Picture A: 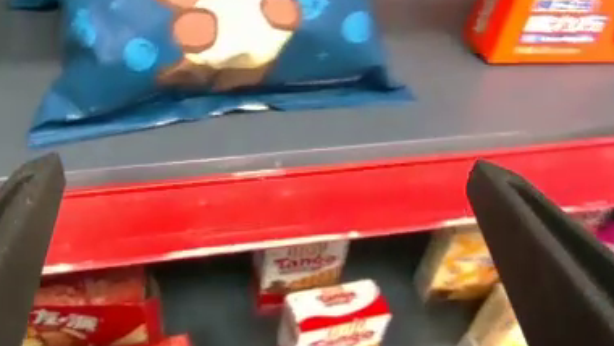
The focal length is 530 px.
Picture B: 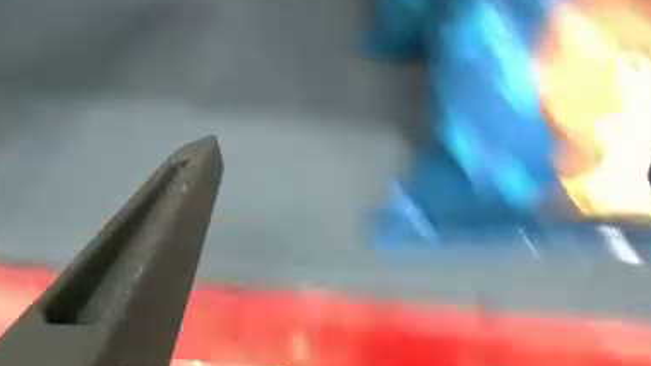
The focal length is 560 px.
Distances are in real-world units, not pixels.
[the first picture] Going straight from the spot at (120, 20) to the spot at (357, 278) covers 0.56m.
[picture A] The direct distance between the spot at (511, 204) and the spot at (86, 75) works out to 0.21m.
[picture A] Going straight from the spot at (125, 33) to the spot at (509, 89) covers 0.24m.
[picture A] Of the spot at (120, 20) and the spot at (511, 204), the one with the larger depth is the spot at (120, 20).
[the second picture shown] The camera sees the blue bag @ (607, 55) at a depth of 0.22m.
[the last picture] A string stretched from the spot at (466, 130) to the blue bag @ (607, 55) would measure 0.07m.
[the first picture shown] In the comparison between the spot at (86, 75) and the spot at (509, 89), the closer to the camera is the spot at (86, 75).
